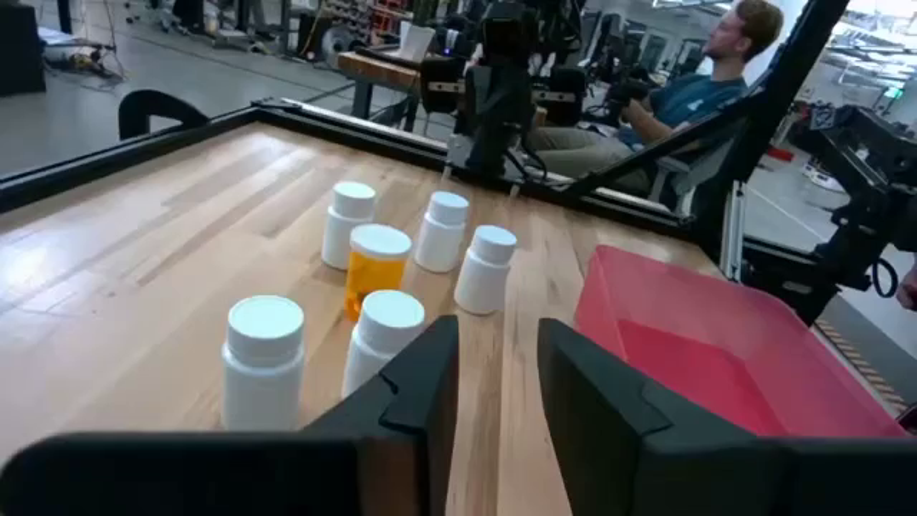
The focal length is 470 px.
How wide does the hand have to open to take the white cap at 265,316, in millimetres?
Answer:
about 33 millimetres
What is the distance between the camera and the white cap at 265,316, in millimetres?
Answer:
about 229 millimetres
